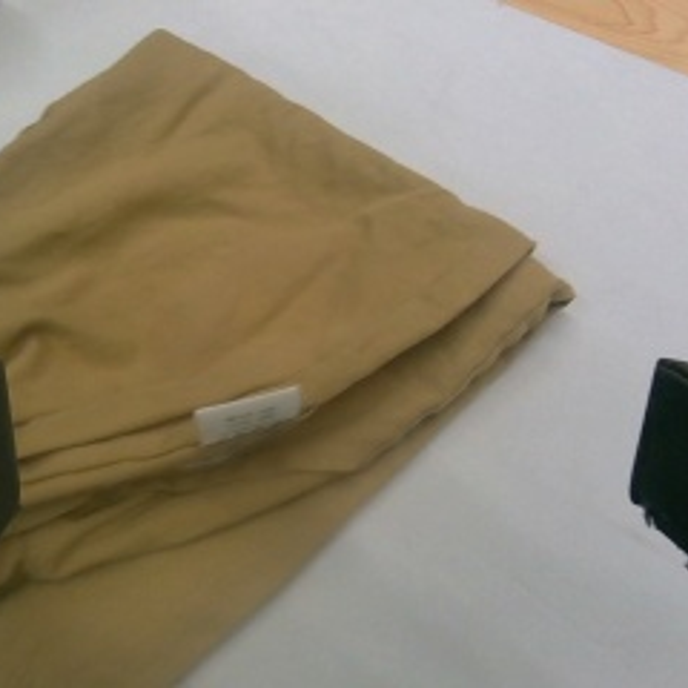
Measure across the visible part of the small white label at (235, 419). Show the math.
Physical size ≈ 2.7 cm
Edge pixels: (195, 430), (303, 401)
Size in the image = √((303 - 195)² + (430 - 401)²) = 112 px
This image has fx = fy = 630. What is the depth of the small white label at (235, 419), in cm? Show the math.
Depth = focal length × physical size / size in the image = 630 × 2.7 / 112 = 15.2 cm
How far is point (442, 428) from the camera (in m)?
0.19
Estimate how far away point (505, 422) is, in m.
0.19
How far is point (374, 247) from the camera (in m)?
0.21
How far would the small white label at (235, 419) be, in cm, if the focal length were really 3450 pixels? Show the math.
Depth = focal length × physical size / size in the image = 3450 × 2.7 / 112 = 83.2 cm
